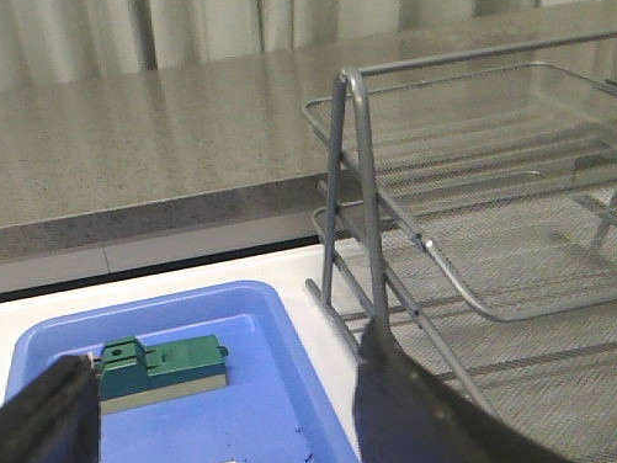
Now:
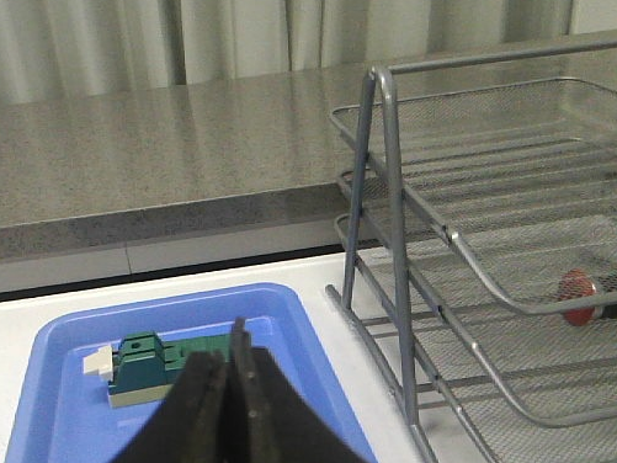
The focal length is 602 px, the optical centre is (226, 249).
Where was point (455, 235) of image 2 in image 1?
[429, 243]
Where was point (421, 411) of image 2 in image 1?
hidden
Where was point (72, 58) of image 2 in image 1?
[38, 46]
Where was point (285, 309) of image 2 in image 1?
[265, 306]
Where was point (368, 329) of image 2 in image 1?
[347, 324]
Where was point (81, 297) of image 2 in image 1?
[61, 299]
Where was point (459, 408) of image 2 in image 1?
hidden
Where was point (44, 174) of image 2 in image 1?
[16, 172]
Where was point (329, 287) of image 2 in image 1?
[308, 281]
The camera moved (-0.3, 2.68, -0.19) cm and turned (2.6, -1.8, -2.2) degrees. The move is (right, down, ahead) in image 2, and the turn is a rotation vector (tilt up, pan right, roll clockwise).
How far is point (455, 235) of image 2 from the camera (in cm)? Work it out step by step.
Same point in image 1: (429, 243)
Lens distortion: small
Without the rotation = (429, 243) rotated by (-2.6, 1.8, 2.2) degrees = (450, 279)
Shift in y = 279 - 235 = 44 px
Pixels from centre = 279 - 249 = 30 px
Depth = (focal length × move down - pixels from centre × move ahead) / shift = (602 × 2.68 - 30 × (-0.19)) / 44 = (1613.36 - (-5.7)) / 44 = 1619.06 / 44 = 36.8 cm
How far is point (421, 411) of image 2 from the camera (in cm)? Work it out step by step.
Same point in image 1: hidden, so can't triangulate
Depth by eye ≈ 49.4 cm
